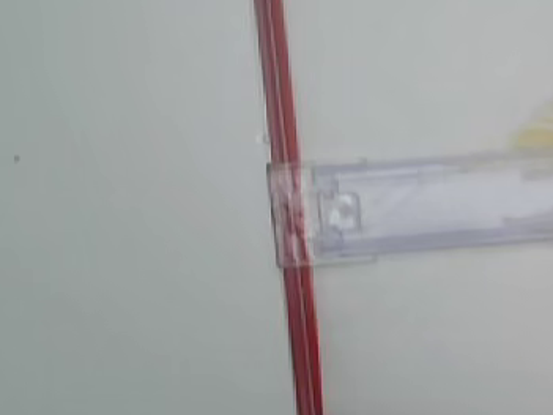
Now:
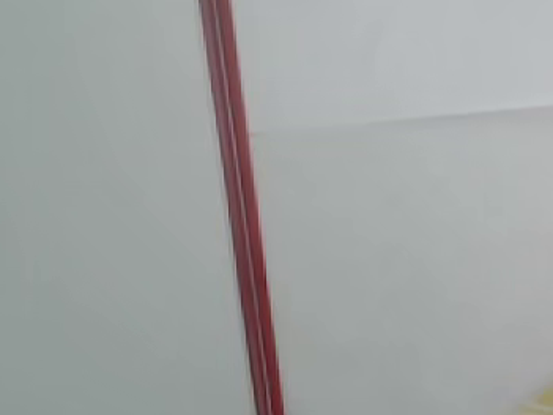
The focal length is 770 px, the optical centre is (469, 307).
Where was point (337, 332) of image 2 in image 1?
[352, 27]
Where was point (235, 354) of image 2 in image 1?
[249, 47]
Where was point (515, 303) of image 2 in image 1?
[534, 1]
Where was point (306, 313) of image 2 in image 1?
[321, 6]
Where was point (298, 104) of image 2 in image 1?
out of view
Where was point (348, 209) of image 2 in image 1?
out of view
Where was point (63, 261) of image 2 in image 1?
out of view
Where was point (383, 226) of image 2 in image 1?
out of view
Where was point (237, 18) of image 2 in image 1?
out of view
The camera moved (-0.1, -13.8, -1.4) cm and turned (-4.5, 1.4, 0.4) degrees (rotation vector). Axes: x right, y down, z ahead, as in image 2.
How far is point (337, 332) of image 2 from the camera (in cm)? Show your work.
Match in image 1: (352, 27)
Lens distortion: small
Without the rotation = (352, 27) rotated by (4.5, -1.4, -0.4) degrees = (326, -44)
Disparity in y = -44 − 332 = -376 px
Pixels from centre = -44 − 307 = -351 px
Depth = (focal length × move down − pixels from centre × move ahead) ÷ disparity = (770 × (-13.8) − (-351) × (-1.4)) ÷ (-376) = (-10626 − 491.4) ÷ (-376) = -11117.4 ÷ (-376) = 29.6 cm
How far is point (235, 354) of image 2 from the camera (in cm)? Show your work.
Match in image 1: (249, 47)
Lens distortion: small
Without the rotation = (249, 47) rotated by (4.5, -1.4, -0.4) degrees = (219, -23)
Disparity in y = -23 − 354 = -377 px
Pixels from centre = -23 − 307 = -330 px
Depth = (focal length × move down − pixels from centre × move ahead) ÷ disparity = (770 × (-13.8) − (-330) × (-1.4)) ÷ (-377) = (-10626 − 462) ÷ (-377) = -11088 ÷ (-377) = 29.4 cm
